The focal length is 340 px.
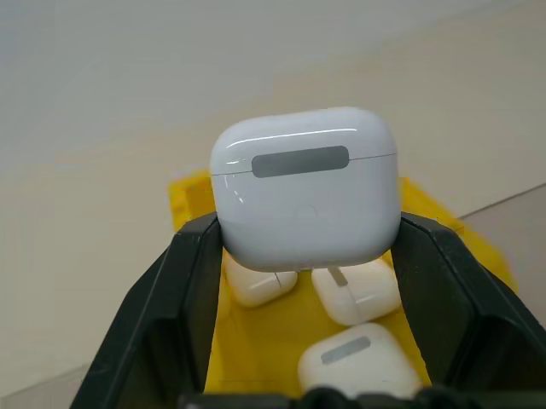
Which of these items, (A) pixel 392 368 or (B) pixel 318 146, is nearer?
(B) pixel 318 146

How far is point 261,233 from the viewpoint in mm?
89

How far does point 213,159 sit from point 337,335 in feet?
0.386

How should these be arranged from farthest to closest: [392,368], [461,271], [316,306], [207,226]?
1. [316,306]
2. [392,368]
3. [207,226]
4. [461,271]

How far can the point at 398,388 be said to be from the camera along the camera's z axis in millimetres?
132

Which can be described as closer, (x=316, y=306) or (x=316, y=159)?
(x=316, y=159)

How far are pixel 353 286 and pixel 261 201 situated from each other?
10.4 centimetres

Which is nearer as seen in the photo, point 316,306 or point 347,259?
point 347,259

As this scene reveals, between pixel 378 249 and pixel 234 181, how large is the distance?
0.137 ft

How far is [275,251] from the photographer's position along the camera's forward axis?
90mm

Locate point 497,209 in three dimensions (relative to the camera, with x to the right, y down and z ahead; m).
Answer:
(0.152, 0.002, 0.226)

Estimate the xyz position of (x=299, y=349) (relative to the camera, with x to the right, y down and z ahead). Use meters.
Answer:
(0.013, 0.075, 0.174)

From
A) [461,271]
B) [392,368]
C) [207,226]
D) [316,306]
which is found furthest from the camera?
[316,306]

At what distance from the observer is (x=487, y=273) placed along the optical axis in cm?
6.5

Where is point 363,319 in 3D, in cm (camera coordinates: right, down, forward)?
(4.4, 5.5, 16.2)

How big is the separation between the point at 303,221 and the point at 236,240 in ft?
0.061

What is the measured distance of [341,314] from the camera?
16.6 cm

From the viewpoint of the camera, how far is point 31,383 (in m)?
0.204

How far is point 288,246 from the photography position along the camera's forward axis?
0.090 m

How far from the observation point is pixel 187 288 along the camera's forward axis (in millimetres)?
64

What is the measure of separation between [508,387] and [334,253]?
0.144 ft

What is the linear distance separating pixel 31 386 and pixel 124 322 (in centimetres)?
20.4

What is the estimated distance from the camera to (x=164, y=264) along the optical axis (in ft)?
0.230
